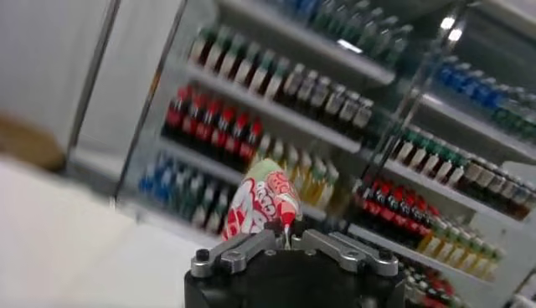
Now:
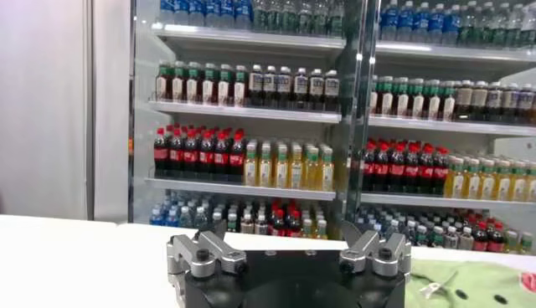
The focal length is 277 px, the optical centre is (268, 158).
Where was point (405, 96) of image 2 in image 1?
[423, 152]
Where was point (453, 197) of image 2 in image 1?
[423, 254]
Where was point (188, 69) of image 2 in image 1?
[232, 42]
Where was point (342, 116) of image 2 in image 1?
[360, 148]
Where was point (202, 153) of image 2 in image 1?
[215, 132]
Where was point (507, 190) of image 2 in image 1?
[470, 264]
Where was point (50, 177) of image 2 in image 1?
[42, 83]
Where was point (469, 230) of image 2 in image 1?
[424, 285]
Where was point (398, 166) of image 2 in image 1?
[390, 211]
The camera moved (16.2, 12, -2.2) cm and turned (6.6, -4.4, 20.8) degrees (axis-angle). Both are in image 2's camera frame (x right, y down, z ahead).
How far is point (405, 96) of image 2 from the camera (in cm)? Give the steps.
Match in image 1: (423, 152)
Lens distortion: small
With the camera's turn undone = (423, 152) rotated by (-6.6, 4.4, -20.8) degrees = (443, 123)
Disparity in x = 443 - 405 = 38 px
Pixels from centre = 443 - 268 = 175 px
Depth = (focal length × move right - pixels from centre × move ahead) / disparity = (277 × 16.2 - 175 × (-2.2)) / 38 = (4487.4 - (-385)) / 38 = 4872.4 / 38 = 128.2 cm
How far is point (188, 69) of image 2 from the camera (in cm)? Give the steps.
Match in image 1: (232, 42)
Lens distortion: small
With the camera's turn undone = (232, 42) rotated by (-6.6, 4.4, -20.8) degrees = (223, 94)
Disparity in x = 223 - 188 = 35 px
Pixels from centre = 223 - 268 = -45 px
Depth = (focal length × move right - pixels from centre × move ahead) / disparity = (277 × 16.2 - (-45) × (-2.2)) / 35 = (4487.4 - 99) / 35 = 4388.4 / 35 = 125.4 cm
